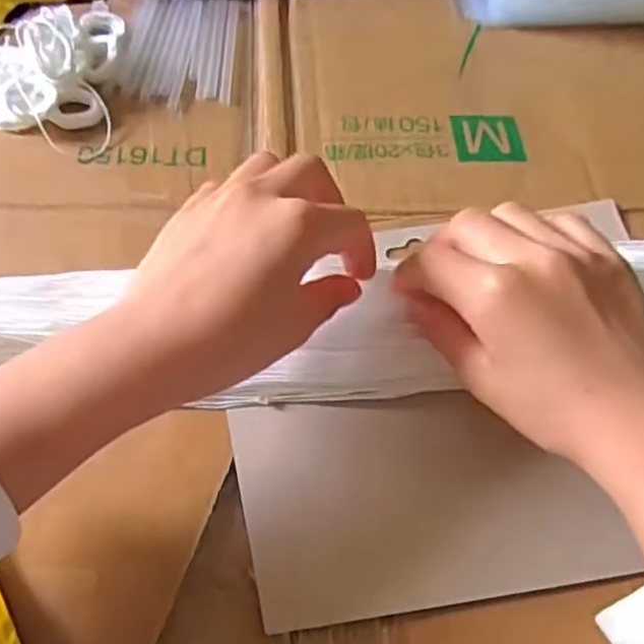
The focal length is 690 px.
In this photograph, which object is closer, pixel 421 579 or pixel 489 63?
pixel 421 579

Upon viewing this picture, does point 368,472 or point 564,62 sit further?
point 564,62

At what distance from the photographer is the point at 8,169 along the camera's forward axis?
338mm

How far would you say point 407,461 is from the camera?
27.5 cm

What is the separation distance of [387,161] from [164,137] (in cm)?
11.2

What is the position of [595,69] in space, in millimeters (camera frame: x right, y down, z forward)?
(141, -130, 409)

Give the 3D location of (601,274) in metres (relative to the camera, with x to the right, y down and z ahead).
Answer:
(0.089, -0.014, 0.244)

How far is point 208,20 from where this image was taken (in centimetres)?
41.3

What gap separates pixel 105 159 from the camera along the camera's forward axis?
1.135 feet

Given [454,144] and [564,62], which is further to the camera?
[564,62]

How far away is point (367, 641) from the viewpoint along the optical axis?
236 millimetres

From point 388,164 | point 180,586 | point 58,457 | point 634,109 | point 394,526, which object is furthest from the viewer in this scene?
point 634,109

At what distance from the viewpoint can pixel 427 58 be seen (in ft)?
1.34

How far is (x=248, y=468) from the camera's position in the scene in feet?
0.86

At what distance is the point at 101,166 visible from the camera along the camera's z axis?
343 millimetres

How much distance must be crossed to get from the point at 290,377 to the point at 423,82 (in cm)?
20.1

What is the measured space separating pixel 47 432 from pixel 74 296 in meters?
0.10

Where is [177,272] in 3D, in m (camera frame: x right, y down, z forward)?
(-0.046, -0.015, 0.214)

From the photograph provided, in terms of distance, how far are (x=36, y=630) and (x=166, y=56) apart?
30.1 centimetres

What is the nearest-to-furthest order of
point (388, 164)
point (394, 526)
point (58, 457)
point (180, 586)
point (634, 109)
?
point (58, 457) → point (180, 586) → point (394, 526) → point (388, 164) → point (634, 109)

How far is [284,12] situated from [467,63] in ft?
0.35

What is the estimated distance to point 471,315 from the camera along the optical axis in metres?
0.24

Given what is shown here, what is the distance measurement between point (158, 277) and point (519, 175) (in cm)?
21.0
